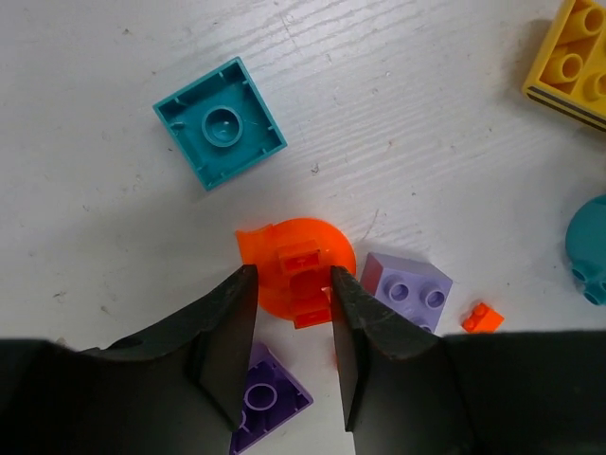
The distance between the lens and the point at column 388, row 49 is 14 cm.
Of the point at column 504, row 91 and the point at column 279, row 137, the lower depth value goes to the point at column 279, row 137.
The straight-line distance between the point at column 388, row 49 and the point at column 369, row 183 is 5 cm.
Along the camera's viewing axis, the point at column 369, row 183 is 15 cm out.
Relative to the camera, the point at column 144, row 106 sits at a depth of 13 cm.
The point at column 31, row 71 sits 13 cm from the camera.
distance from the point at column 144, row 106 to the point at column 504, row 91 is roughly 14 cm
